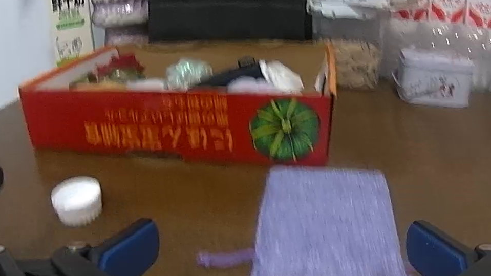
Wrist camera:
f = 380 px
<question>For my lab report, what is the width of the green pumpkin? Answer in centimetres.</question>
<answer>5.8</answer>
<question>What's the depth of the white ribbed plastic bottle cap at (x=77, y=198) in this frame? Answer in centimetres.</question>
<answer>25.1</answer>
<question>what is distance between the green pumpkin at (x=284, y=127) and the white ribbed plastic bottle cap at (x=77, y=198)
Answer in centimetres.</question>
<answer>17.6</answer>
